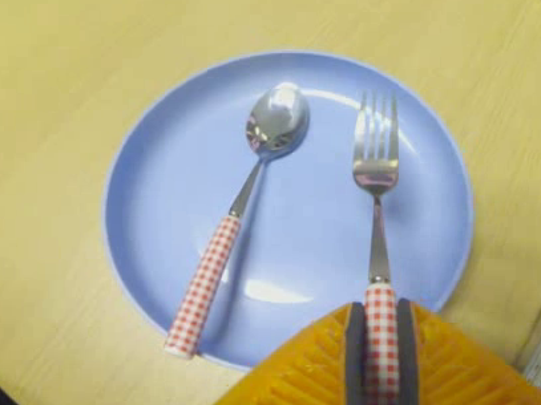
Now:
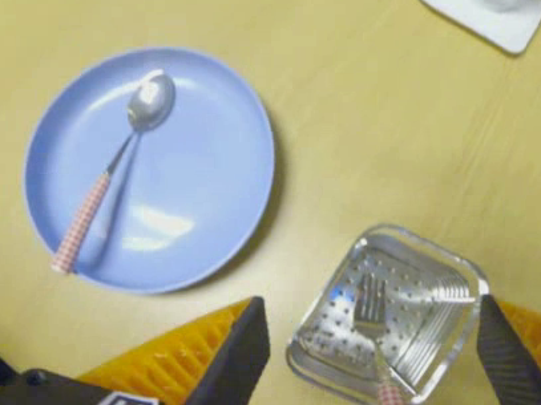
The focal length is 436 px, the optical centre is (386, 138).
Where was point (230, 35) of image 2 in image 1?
[361, 43]
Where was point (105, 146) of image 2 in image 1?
[219, 173]
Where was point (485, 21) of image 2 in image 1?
out of view
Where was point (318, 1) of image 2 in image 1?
[452, 11]
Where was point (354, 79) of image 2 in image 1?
[514, 93]
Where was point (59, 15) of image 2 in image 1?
[126, 18]
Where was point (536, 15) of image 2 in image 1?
out of view
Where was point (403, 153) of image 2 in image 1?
out of view
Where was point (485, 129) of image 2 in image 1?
out of view
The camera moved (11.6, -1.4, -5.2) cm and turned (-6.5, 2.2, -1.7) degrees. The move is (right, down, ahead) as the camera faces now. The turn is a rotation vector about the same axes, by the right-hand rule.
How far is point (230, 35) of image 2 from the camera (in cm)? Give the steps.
Same point in image 1: (361, 43)
Lens distortion: too large to triangulate
Estimated depth ~ 37.8 cm
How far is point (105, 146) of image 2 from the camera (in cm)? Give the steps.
Same point in image 1: (219, 173)
Lens distortion: too large to triangulate
Estimated depth ~ 31.2 cm
